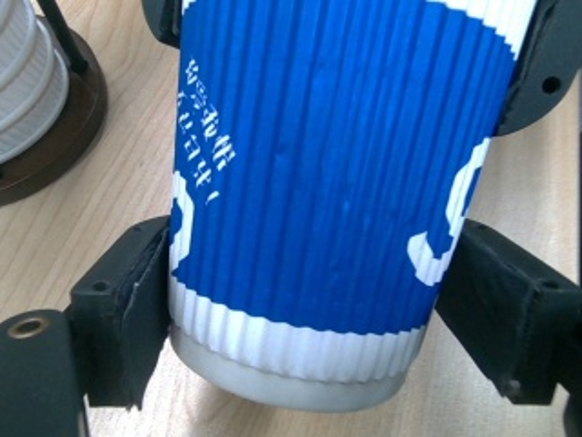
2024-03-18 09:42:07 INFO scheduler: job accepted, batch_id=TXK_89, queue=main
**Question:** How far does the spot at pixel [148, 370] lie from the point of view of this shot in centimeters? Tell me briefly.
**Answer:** That's 7.6 cm.

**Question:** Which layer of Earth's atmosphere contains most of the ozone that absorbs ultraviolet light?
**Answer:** Most of that ozone is found in the stratosphere.

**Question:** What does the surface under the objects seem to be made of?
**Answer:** It seems to be made of light-coloured wood or a wood-look laminate.

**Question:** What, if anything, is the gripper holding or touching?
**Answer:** The gripper is holding a blue and white ribbed paper cup.

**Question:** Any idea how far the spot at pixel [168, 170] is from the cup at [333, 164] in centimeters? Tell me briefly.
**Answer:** Close to 13.3 cm.

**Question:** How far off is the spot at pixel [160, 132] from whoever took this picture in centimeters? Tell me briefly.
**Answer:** 18.1 cm.

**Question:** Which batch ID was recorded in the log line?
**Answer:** TXK_89

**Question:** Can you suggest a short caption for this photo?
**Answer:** Ribbed cup in a robot's grip

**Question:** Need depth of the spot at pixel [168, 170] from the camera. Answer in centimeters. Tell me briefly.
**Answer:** 17.3 cm or so.

